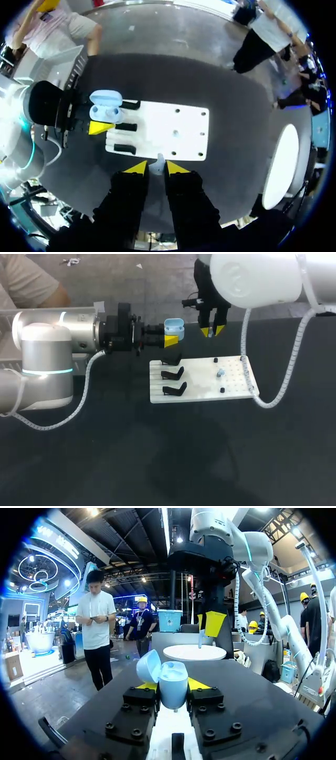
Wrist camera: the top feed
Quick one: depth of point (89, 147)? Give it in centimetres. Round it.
around 29 cm
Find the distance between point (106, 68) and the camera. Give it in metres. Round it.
around 0.33 m
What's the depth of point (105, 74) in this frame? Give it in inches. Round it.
around 13 in
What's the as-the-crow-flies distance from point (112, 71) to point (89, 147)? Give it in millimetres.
around 264 mm
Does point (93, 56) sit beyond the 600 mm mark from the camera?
no
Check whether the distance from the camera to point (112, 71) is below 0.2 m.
no
